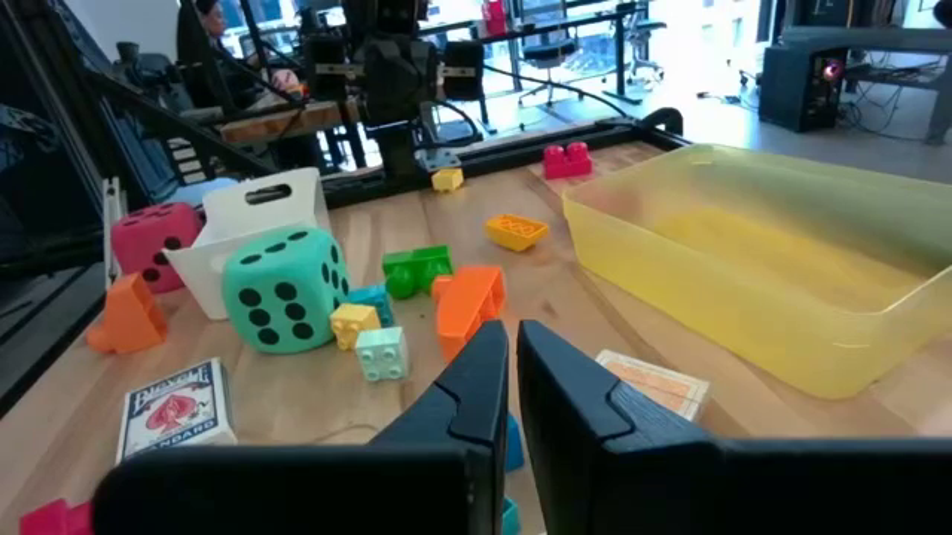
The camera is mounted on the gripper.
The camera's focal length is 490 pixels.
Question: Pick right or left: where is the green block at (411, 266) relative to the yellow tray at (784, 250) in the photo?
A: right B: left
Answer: B

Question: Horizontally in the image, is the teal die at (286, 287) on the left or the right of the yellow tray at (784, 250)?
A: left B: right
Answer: A

